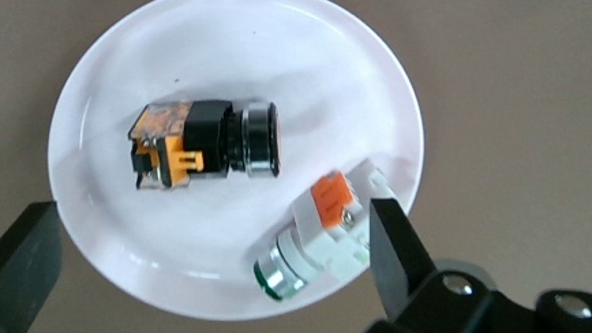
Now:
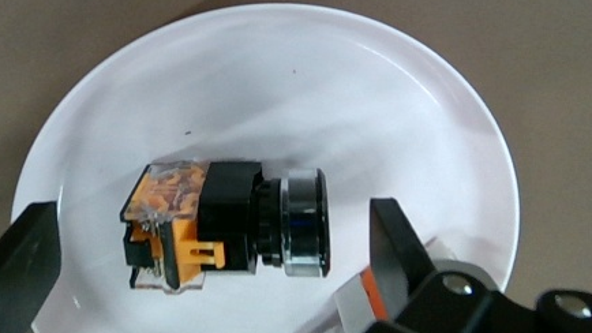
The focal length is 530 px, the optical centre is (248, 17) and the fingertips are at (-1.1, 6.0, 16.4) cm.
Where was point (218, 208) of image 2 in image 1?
[198, 129]
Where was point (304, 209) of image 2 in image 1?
[259, 129]
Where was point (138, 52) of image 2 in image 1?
[138, 19]
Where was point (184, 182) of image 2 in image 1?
[174, 114]
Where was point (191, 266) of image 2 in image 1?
[180, 171]
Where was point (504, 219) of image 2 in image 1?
[414, 141]
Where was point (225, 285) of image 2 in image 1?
[205, 185]
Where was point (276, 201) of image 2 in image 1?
[239, 124]
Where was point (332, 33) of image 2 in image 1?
[283, 4]
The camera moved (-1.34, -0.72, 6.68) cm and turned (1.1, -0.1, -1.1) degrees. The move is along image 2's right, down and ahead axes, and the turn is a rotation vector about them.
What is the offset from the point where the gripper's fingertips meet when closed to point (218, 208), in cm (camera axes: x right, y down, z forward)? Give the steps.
In image 1: (198, 129)
Lens distortion: small
Corrected for the turn = (198, 129) rotated by (-1.1, 0.1, 1.1) degrees = (196, 139)
Shift in y = 139 - 208 = -69 px
Pixels from centre = 139 - 17 = 122 px
Depth = (focal length * move down - pixels from centre * move ahead) / shift = (530 * (-0.72) - 122 * 6.68) / (-69) = (-381.6 - 814.96) / (-69) = -1196.56 / (-69) = 17.3 cm
Right of the camera = (x - centre x) * depth / focal length = (218 - 248) * 17.3 / 530 = -1.0 cm
Down from the camera = (y - centre y) * depth / focal length = (208 - 17) * 17.3 / 530 = 6.2 cm
From the fingertips = (right, down, depth) - fingertips = (-1.0, 6.2, 17.3) - (-1.1, 6.0, 16.4) = (0.1, 0.2, 0.9) cm
Between the fingers? maybe
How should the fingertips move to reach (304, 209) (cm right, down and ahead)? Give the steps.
In image 1: (259, 129)
Lens distortion: small
Corrected for the turn = (259, 129) rotated by (-1.1, 0.1, 1.1) degrees = (258, 140)
Shift in y = 140 - 209 = -69 px
Pixels from centre = 140 - 17 = 123 px
Depth = (focal length * move down - pixels from centre * move ahead) / shift = (530 * (-0.72) - 123 * 6.68) / (-69) = (-381.6 - 821.64) / (-69) = -1203.24 / (-69) = 17.4 cm
Right of the camera = (x - centre x) * depth / focal length = (304 - 248) * 17.4 / 530 = 1.8 cm
Down from the camera = (y - centre y) * depth / focal length = (209 - 17) * 17.4 / 530 = 6.3 cm
From the fingertips = (right, down, depth) - fingertips = (1.8, 6.3, 17.4) - (-1.1, 6.0, 16.4) = (2.9, 0.3, 1.0) cm
Between the fingers? maybe
